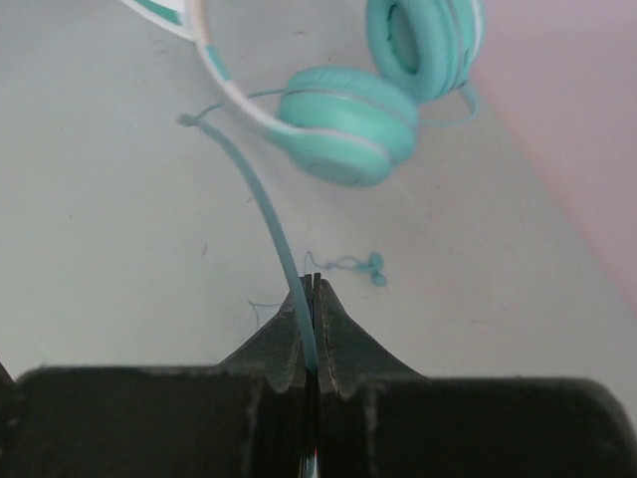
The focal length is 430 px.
The 3D distance between the surface at (45, 94) and the surface at (183, 353) comes to 25.1 centimeters.
Between the surface at (424, 362) and the surface at (15, 296), the one lying at greater depth is the surface at (424, 362).
The picture puts the surface at (45, 94) at a depth of 36.4 centimeters.
